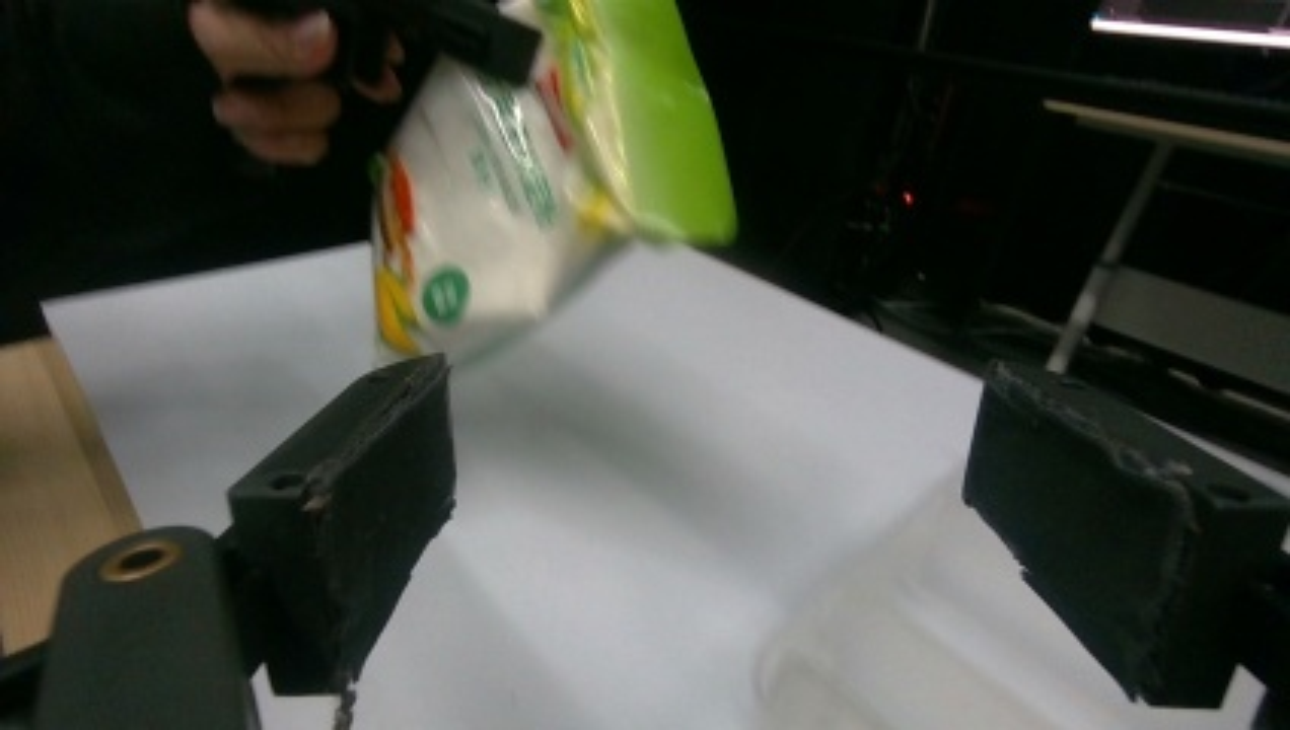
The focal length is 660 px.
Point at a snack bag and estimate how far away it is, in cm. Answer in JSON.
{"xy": [543, 171], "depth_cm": 26.1}
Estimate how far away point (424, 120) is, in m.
0.282
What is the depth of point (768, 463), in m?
0.399
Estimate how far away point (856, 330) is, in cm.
56.1
